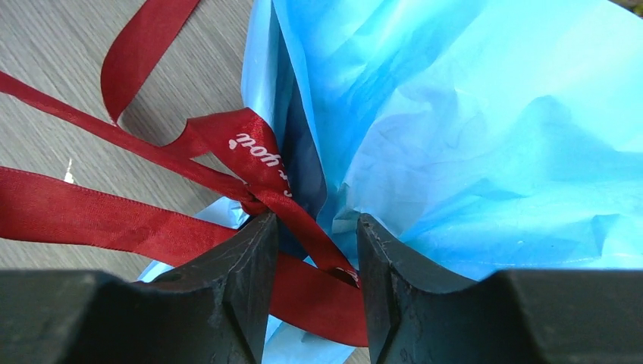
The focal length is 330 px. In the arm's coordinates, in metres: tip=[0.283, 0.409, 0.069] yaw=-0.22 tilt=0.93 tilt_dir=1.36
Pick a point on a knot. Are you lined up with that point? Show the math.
Knot: at (259, 199)
Where the gripper would land if lowered vertically: (316, 220)
Error right in the picture ≈ -0.025 m
Error up in the picture ≈ 0.009 m
Picture right, in the arm's axes = (cos(yaw), sin(yaw)) = (cos(-0.22), sin(-0.22)) = (0.976, -0.218)
Picture up, in the arm's axes = (-sin(yaw), cos(yaw)) = (0.218, 0.976)
Move = error right × picture right + error up × picture up = -0.025 × (0.976, -0.218) + 0.009 × (0.218, 0.976) = (-0.022, 0.014) m
Goal = tip + move = (0.283, 0.409) + (-0.022, 0.014) = (0.261, 0.423) m
Distance to move = √((-0.022)² + 0.014²) = 0.026 m
Lined up (within 0.02 m)? 0.026 ≥ 0.02, so no
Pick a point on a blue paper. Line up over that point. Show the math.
Blue paper: at (470, 136)
Where the gripper would land if lowered vertically: (316, 220)
Error right in the picture ≈ 0.086 m
Error up in the picture ≈ 0.045 m
Picture right, in the arm's axes = (cos(yaw), sin(yaw)) = (cos(-0.22), sin(-0.22)) = (0.976, -0.218)
Picture up, in the arm's axes = (-sin(yaw), cos(yaw)) = (0.218, 0.976)
Move = error right × picture right + error up × picture up = 0.086 × (0.976, -0.218) + 0.045 × (0.218, 0.976) = (0.094, 0.025) m
Goal = tip + move = (0.283, 0.409) + (0.094, 0.025) = (0.377, 0.434) m
Distance to move = √(0.094² + 0.025²) = 0.097 m
Lined up before the move (within 0.02 m)? 0.097 ≥ 0.02, so no
